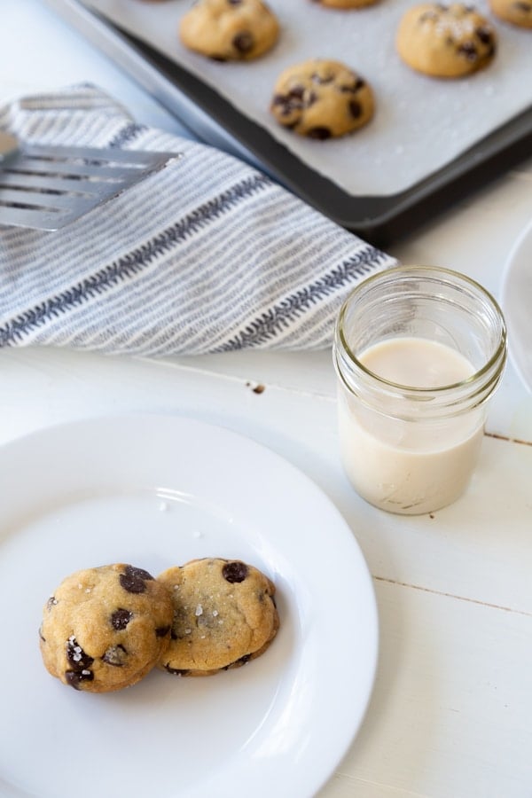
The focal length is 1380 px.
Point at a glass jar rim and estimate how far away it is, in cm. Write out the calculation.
Pixel: (412, 273)
Edges: (340, 314), (504, 344)
Size in pixels = √((504 − 340)² + (344 − 314)²) = 167 px
True size ≈ 6.8 cm
Distance from the camera = focal length × true size / size in pixels = 1380 × 6.8 / 167 = 56.2 cm
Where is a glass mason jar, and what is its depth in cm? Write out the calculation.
Pixel: (416, 385)
Edges: (400, 512), (428, 266)
Size in pixels = √((428 − 400)² + (512 − 266)²) = 248 px
True size ≈ 10.8 cm
Distance from the camera = focal length × true size / size in pixels = 1380 × 10.8 / 248 = 60.1 cm
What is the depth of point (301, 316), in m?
0.670
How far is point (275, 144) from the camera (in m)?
0.786
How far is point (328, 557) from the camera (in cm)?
58.0
